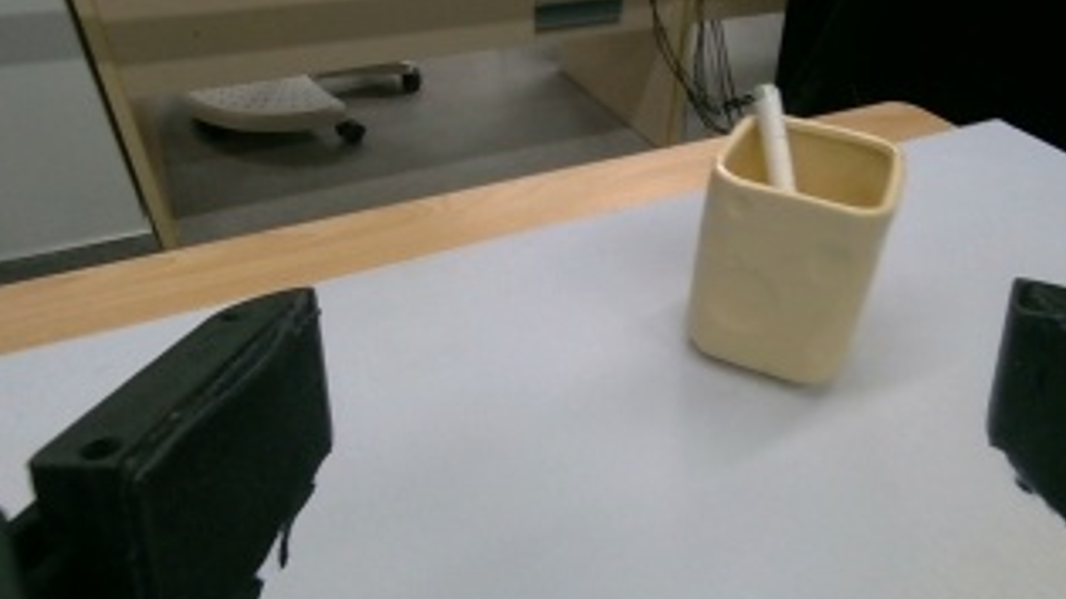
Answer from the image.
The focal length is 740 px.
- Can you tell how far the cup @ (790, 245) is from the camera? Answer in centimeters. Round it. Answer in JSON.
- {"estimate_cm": 33}
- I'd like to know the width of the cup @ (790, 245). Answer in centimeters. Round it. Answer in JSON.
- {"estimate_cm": 8}
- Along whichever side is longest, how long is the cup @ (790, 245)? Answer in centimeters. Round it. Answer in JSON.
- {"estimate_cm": 13}
